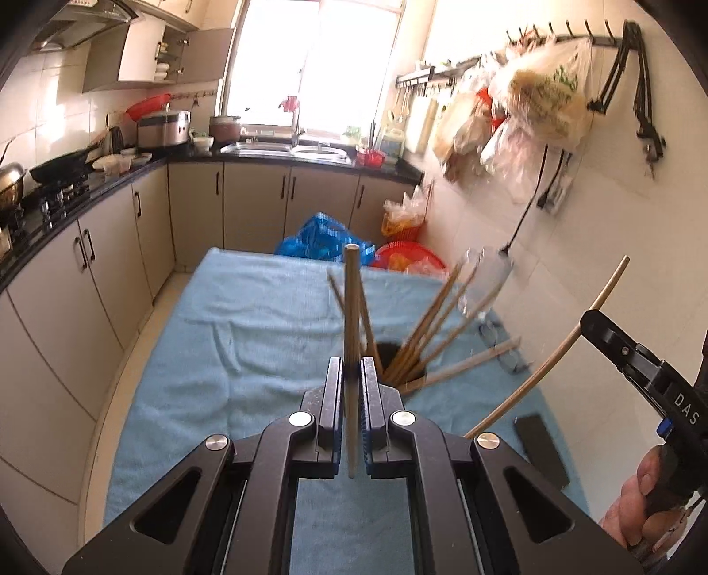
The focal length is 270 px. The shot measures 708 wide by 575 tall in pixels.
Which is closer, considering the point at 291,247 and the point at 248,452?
the point at 248,452

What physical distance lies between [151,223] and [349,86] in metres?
1.561

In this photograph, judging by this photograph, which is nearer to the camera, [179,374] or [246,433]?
[246,433]

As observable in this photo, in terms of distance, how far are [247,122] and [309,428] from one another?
6.925 feet

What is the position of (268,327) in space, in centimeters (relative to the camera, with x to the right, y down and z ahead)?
(-13.9, 5.4, 43.7)

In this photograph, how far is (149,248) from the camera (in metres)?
1.135

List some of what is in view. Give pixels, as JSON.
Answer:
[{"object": "upright chopstick", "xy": [352, 318]}]

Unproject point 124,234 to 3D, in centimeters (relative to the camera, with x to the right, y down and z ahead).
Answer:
(-100.8, -26.7, 87.0)

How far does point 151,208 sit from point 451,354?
1.474 m

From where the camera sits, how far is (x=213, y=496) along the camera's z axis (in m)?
0.048

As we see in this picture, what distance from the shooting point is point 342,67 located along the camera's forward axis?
141.7 centimetres

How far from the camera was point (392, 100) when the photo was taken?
1491mm

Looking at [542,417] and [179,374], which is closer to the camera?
[179,374]

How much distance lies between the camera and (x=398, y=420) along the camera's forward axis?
0.080 m

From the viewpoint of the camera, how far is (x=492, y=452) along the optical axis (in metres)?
0.061

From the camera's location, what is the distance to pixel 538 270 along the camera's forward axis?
620 millimetres

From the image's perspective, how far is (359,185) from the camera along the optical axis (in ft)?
4.562

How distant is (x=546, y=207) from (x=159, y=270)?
180.4 centimetres
